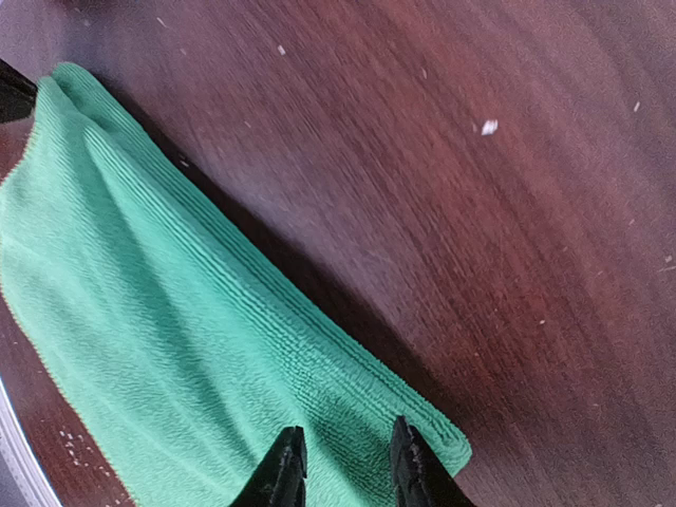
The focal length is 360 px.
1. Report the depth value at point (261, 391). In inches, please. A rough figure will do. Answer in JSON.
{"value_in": 4}
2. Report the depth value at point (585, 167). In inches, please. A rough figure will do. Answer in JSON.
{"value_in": 4}
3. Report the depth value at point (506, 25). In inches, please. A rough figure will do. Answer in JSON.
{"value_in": 4}
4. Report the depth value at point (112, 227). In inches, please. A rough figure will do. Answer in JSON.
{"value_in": 5}
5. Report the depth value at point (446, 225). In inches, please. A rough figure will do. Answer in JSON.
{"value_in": 4}
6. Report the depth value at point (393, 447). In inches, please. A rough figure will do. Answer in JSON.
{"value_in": 3}
